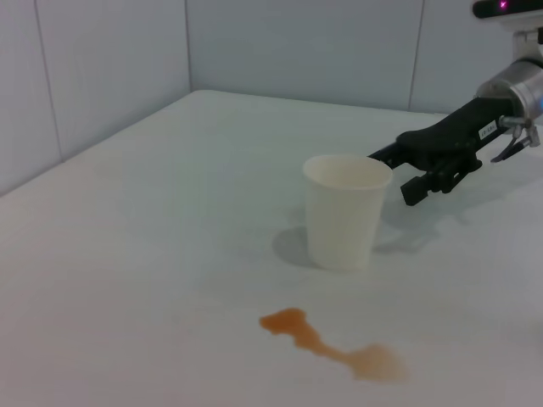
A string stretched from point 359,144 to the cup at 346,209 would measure 332 mm.
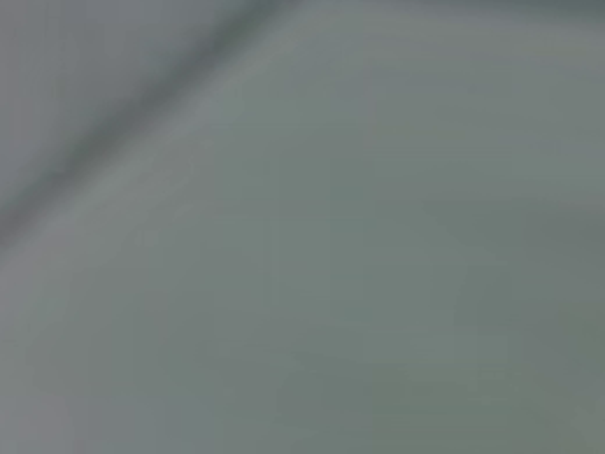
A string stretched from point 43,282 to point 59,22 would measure 132 mm.
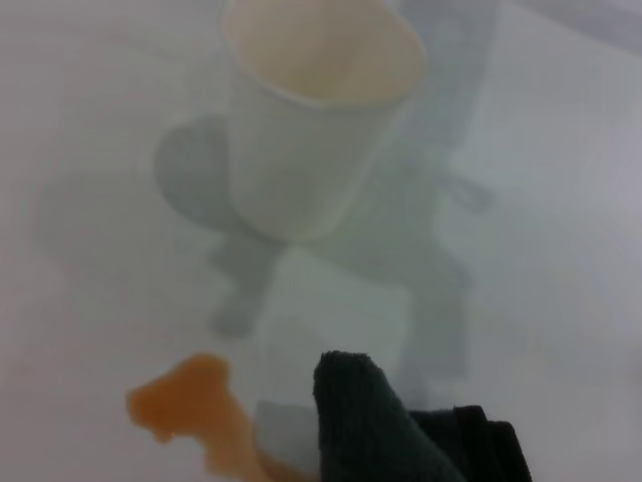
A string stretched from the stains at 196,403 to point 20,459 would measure 53 mm.
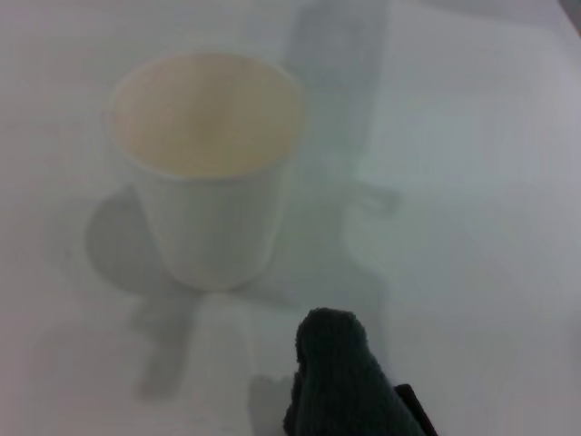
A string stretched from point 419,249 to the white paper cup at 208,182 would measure 128 mm.
